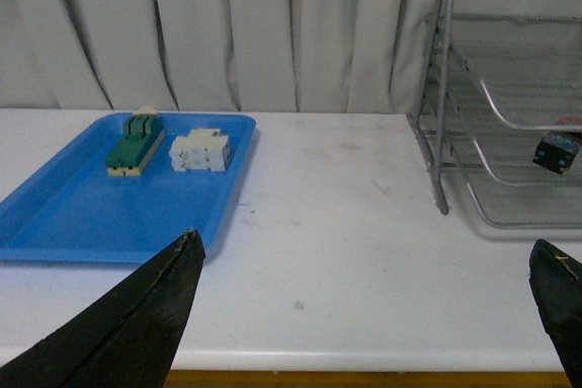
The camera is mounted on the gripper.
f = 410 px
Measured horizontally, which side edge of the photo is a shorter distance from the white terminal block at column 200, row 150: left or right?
Left
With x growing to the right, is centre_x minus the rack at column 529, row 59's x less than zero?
Yes
